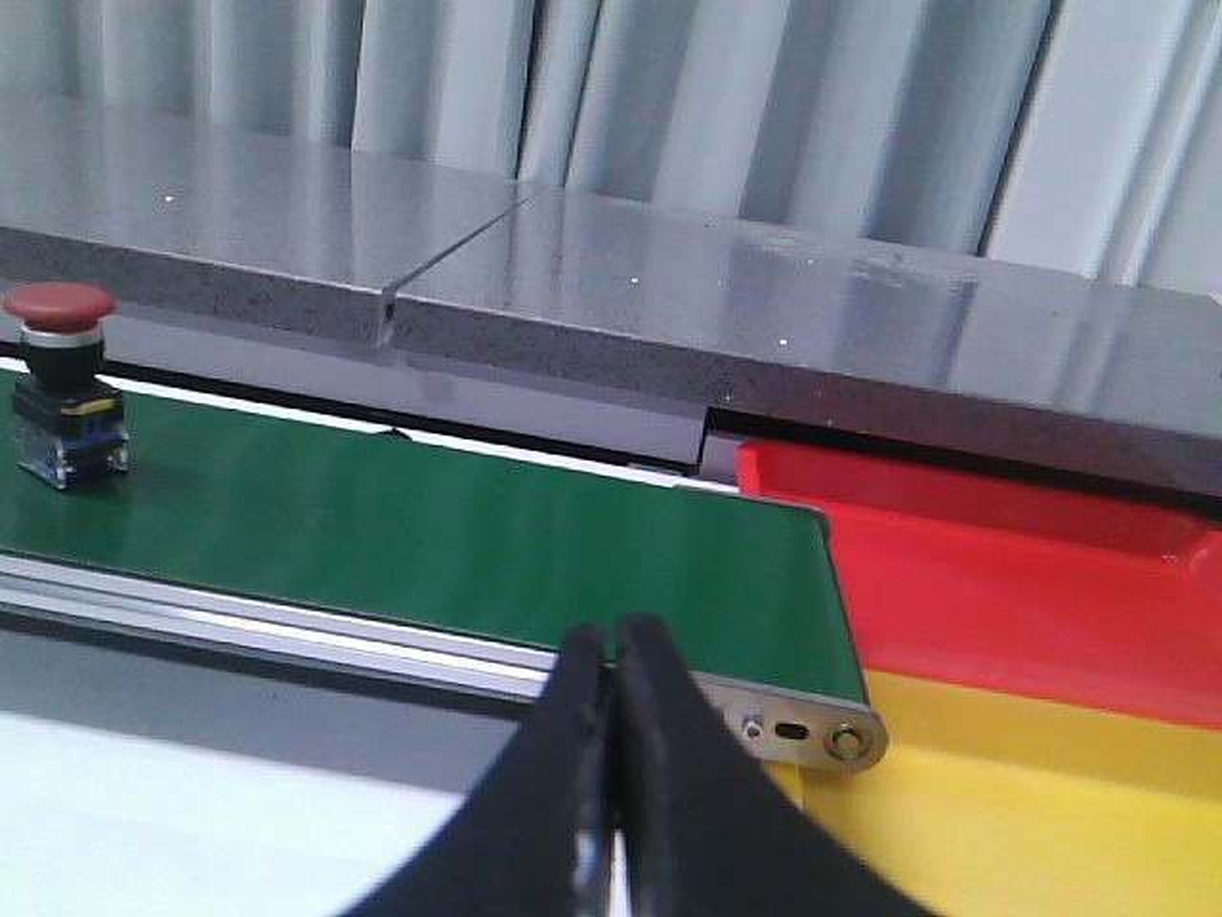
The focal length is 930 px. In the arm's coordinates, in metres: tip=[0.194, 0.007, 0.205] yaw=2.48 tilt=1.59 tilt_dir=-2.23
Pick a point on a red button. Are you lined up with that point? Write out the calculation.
Red button: at (62, 306)
Going straight down, the gripper lands: below the picture
Error right in the picture: about -0.215 m
Error up in the picture: about 0.266 m
Picture right, in the arm's axes = (cos(yaw), sin(yaw)) = (cos(2.48), sin(2.48)) = (-0.789, 0.614)
Picture up, in the arm's axes = (-sin(yaw), cos(yaw)) = (-0.614, -0.789)
Move = error right * picture right + error up * picture up = -0.215 * (-0.789, 0.614) + 0.266 * (-0.614, -0.789) = (0.006, -0.342) m
Target = tip + move = (0.194, 0.007) + (0.006, -0.342) = (0.200, -0.335) m
Length of the move = sqrt(0.006^2 + (-0.342)^2) = 0.342 m
Lined up (within 0.02 m)? 0.342 >= 0.02, so no
